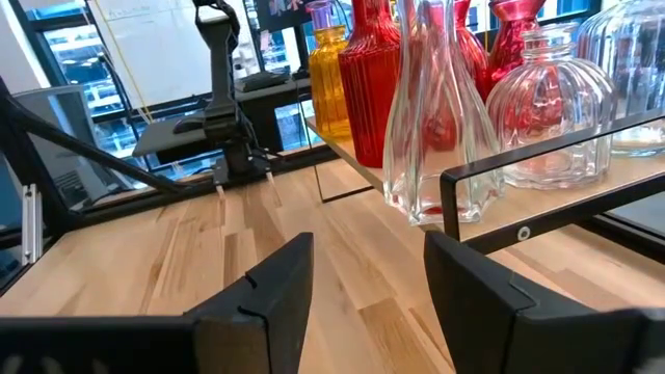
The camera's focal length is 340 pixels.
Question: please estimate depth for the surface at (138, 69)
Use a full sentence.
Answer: Measured from the camera, the surface at (138, 69) is 3017mm away.

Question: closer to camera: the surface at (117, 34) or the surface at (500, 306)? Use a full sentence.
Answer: Looking at the surface at (117, 34) and the surface at (500, 306), what sits nearer the lens is the surface at (500, 306).

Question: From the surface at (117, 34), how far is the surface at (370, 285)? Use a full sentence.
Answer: The distance from the surface at (117, 34) to the surface at (370, 285) is 3481mm.

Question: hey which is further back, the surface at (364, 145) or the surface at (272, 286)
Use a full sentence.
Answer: Of the surface at (364, 145) and the surface at (272, 286), the more distant from the viewpoint is the surface at (364, 145).

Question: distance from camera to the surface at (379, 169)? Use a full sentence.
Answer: Looking through the camera, the surface at (379, 169) is about 264mm away.

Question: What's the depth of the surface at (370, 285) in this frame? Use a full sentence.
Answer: Relative to the camera, the surface at (370, 285) sits at a depth of 363mm.

